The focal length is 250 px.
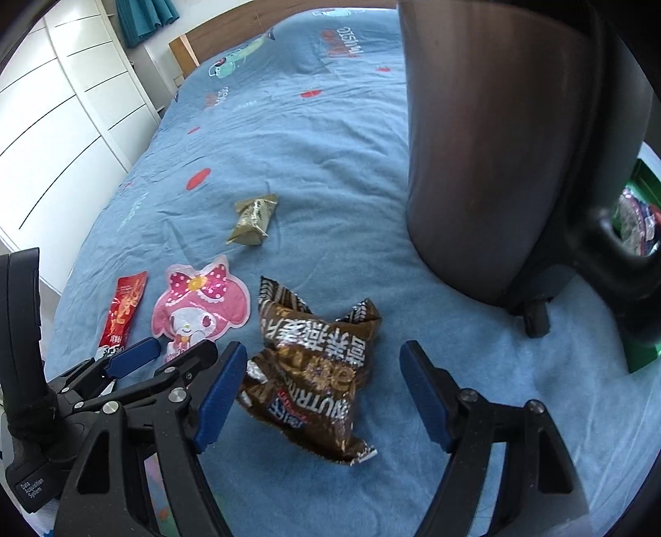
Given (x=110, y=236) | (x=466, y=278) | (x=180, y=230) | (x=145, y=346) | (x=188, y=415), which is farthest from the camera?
(x=110, y=236)

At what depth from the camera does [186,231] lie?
9.64 inches

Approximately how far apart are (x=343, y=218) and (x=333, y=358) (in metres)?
0.121

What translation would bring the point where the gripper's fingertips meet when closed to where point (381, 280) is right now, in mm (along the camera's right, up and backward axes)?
(35, 34, -27)

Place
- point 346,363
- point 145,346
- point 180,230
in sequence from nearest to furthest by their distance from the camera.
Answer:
point 346,363 < point 145,346 < point 180,230

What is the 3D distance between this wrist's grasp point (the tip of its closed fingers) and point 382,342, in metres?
0.032

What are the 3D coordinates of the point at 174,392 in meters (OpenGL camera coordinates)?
(-0.051, -0.040, -0.070)

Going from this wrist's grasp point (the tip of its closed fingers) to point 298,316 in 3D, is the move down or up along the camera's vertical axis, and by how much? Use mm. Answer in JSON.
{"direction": "up", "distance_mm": 19}

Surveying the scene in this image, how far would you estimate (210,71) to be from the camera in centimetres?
80.1

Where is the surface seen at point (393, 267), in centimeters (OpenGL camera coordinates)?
(4.5, 0.6, -16.0)

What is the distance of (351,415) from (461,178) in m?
0.117

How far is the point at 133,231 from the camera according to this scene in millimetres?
305

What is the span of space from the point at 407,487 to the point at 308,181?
0.244 meters

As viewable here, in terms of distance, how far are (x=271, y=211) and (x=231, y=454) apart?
0.623 ft

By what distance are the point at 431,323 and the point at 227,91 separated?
3.571ft

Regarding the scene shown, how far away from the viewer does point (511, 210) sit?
0.280 feet

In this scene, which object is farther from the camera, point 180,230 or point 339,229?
point 180,230

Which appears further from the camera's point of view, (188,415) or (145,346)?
(145,346)

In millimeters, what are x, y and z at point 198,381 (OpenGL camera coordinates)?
(-46, -39, -80)

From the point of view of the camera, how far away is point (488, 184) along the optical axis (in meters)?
0.086

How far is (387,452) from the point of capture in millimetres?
102

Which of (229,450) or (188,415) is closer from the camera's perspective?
(188,415)

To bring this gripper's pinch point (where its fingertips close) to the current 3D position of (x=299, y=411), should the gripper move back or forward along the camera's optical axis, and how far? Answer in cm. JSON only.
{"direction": "back", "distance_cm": 3.3}

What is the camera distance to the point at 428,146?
10.7cm

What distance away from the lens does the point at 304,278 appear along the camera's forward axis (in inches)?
6.70

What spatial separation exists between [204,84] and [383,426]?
129.9 centimetres

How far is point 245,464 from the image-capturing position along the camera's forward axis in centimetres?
11.4
